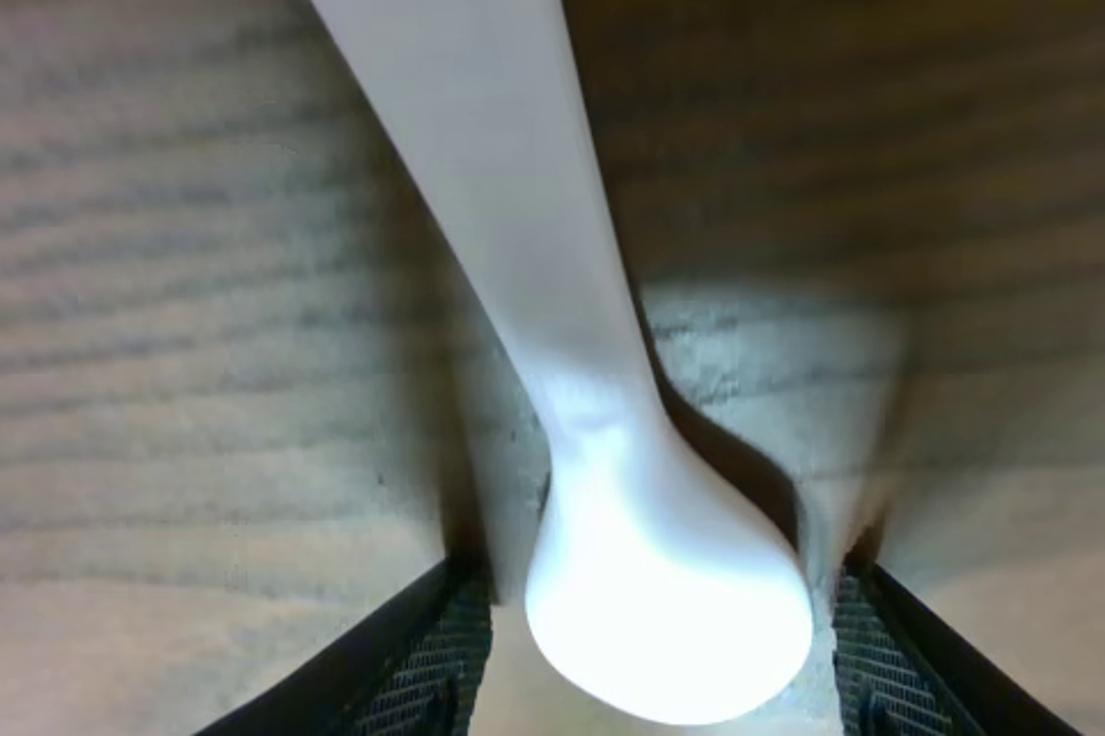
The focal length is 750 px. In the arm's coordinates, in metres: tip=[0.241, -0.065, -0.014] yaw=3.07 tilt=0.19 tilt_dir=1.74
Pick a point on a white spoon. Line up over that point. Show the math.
White spoon: pixel (668, 588)
Spot straight below the gripper: (656, 616)
Error right in the picture ≈ 0.001 m
Error up in the picture ≈ 0.011 m
Picture right, in the arm's axes = (cos(yaw), sin(yaw)) = (cos(3.07), sin(3.07)) = (-0.997, 0.072)
Picture up, in the arm's axes = (-sin(yaw), cos(yaw)) = (-0.072, -0.997)
Move = error right × picture right + error up × picture up = 0.001 × (-0.997, 0.072) + 0.011 × (-0.072, -0.997) = (-0.002, -0.011) m
New position = tip + move = (0.241, -0.065) + (-0.002, -0.011) = (0.239, -0.076) m
Length of the move = √((-0.002)² + (-0.011)²) = 0.011 m
Lined up to begin with (within 0.02 m)? 0.011 < 0.02, so yes
